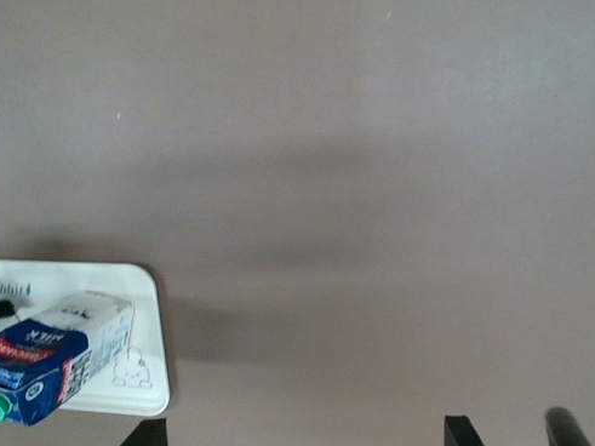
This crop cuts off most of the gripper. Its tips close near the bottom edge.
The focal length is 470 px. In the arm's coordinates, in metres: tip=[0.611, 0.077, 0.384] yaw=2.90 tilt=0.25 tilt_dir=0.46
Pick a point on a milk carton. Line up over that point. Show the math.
Milk carton: at (33, 369)
Where the gripper would land: (388, 214)
Offset right in the image: about -0.320 m
Offset up in the image: about -0.118 m
Image right, in the arm's axes = (cos(yaw), sin(yaw)) = (cos(2.90), sin(2.90)) = (-0.971, 0.239)
Image up, in the arm's axes = (-sin(yaw), cos(yaw)) = (-0.239, -0.971)
Move = offset right * image right + offset up * image up = -0.320 * (-0.971, 0.239) + (-0.118) * (-0.239, -0.971) = (0.339, 0.038) m
Goal = tip + move = (0.611, 0.077) + (0.339, 0.038) = (0.950, 0.115) m
Length of the move = sqrt(0.339^2 + 0.038^2) = 0.341 m
Lined up to begin with (within 0.02 m)? 0.341 >= 0.02, so no
